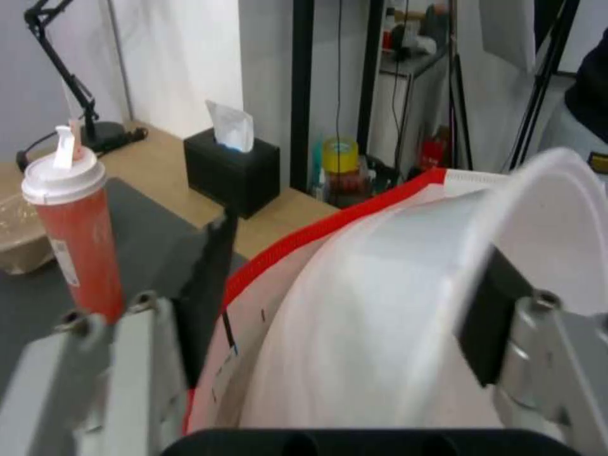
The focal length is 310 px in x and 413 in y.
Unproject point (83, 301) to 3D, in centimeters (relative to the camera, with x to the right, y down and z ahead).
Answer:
(-31.3, 7.8, 43.1)

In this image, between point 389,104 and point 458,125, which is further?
point 458,125

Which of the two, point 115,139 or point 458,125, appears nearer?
point 115,139

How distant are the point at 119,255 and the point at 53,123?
99.1cm

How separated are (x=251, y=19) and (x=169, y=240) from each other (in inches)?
17.79

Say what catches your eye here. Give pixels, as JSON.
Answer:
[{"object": "white bowl", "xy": [406, 304]}]

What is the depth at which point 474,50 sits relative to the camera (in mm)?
2402

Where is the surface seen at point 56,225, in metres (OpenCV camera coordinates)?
(-0.306, -0.002, 0.373)

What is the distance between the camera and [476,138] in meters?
2.60

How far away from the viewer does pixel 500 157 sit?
254.0 cm

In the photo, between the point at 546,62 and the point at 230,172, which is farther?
the point at 546,62

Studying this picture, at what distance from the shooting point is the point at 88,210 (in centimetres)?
39.0

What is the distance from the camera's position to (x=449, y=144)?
7.801 ft

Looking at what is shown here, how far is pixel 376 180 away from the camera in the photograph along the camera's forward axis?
4.114 ft

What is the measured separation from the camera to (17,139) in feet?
3.71

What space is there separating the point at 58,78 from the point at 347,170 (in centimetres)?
118.6

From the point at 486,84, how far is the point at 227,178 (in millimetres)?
2524

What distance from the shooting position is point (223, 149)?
2.315 ft
